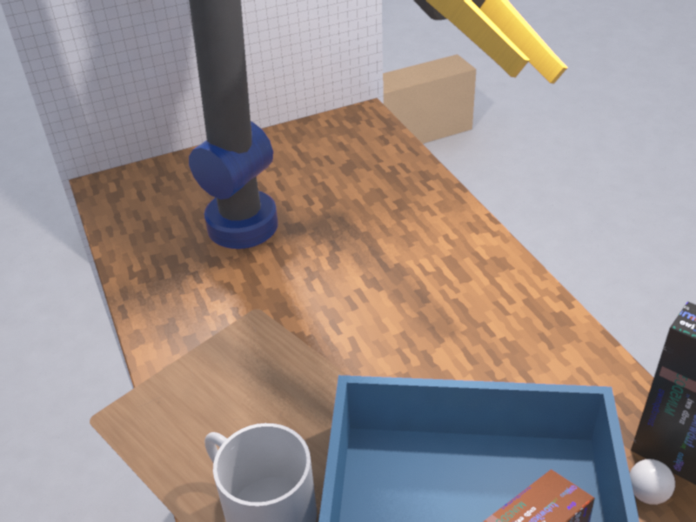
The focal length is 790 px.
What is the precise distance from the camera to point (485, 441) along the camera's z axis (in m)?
0.793

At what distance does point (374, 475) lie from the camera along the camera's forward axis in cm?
76.9

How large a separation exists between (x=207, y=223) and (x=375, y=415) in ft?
1.257

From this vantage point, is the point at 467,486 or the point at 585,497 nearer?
the point at 585,497

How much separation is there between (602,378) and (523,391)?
148 millimetres

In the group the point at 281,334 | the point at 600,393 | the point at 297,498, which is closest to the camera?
the point at 297,498

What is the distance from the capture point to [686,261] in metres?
2.348

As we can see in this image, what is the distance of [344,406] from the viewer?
746 mm

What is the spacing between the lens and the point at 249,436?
2.373 ft

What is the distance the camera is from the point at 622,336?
2133 millimetres

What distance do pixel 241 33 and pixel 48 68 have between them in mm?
351

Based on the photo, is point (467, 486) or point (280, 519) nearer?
point (280, 519)

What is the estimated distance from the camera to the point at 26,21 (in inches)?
40.46

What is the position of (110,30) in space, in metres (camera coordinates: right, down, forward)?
(-0.324, -0.315, 1.079)

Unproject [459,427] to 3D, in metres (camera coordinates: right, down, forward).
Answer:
(0.112, 0.168, 0.795)

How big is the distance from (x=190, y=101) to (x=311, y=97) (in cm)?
19.9

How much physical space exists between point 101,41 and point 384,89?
1704mm

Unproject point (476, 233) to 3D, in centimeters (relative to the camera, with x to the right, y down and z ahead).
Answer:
(17.0, -3.6, 104.7)

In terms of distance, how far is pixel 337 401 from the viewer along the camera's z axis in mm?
748

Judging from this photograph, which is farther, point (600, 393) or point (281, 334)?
point (281, 334)

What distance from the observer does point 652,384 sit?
71.4 centimetres

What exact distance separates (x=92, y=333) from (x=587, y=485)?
1.756 m

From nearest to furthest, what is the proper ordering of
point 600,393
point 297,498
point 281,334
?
point 297,498
point 600,393
point 281,334
